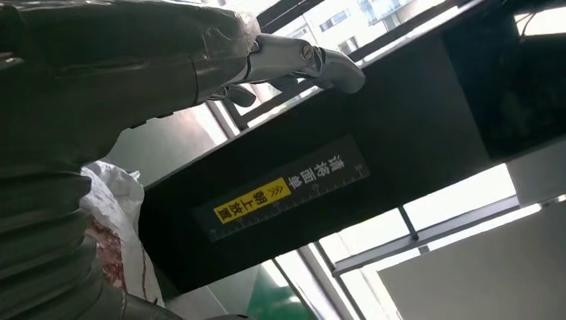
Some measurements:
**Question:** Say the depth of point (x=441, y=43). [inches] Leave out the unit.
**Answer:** 9.9

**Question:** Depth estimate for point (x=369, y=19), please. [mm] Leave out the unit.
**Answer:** 2456

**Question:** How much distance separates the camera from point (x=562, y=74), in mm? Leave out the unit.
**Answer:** 244

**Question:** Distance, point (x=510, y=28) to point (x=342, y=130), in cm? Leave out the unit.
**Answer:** 16.2

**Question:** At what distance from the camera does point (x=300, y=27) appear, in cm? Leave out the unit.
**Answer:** 258.8

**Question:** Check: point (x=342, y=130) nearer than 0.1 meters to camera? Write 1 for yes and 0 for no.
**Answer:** 0

